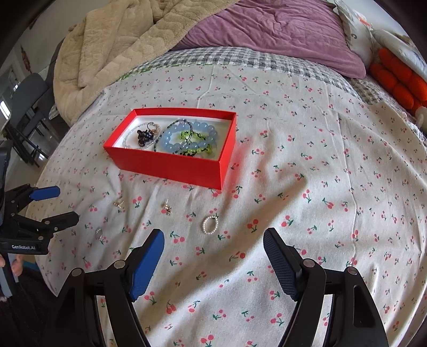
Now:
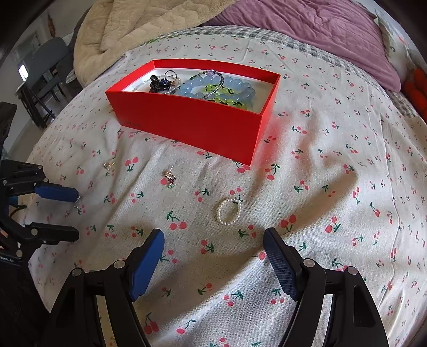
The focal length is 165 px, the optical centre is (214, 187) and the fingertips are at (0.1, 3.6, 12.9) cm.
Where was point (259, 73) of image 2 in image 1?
[220, 114]
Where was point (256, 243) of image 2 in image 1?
[231, 242]
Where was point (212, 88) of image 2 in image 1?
[185, 135]
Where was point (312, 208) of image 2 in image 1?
[269, 212]
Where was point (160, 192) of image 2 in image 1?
[162, 219]
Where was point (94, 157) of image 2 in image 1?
[104, 198]
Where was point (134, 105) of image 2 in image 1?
[129, 157]
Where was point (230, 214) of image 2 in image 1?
[211, 227]
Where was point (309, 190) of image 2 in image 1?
[266, 200]
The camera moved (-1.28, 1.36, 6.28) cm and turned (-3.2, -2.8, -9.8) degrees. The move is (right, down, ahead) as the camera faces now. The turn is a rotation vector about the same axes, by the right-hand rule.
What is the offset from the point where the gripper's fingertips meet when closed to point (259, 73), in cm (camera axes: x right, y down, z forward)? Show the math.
In image 1: (220, 114)
Lens distortion: too large to triangulate
Estimated depth ≈ 14.1 cm
Right of the camera ≈ 4.9 cm
Down from the camera ≈ -12.2 cm
From the fingertips = (right, down, depth) − fingertips = (4.9, -12.2, 14.1) − (0.1, 3.6, 12.9) = (4.8, -15.8, 1.2) cm
Would the fingertips close on that exact spot? no
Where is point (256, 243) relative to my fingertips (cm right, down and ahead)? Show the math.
In image 1: (231, 242)
Lens distortion: too large to triangulate
Estimated depth ≈ 11.0 cm
Right of the camera ≈ 3.0 cm
Down from the camera ≈ 3.9 cm
From the fingertips = (right, down, depth) − fingertips = (3.0, 3.9, 11.0) − (0.1, 3.6, 12.9) = (2.9, 0.3, -1.9) cm
Would the fingertips close on that exact spot? maybe
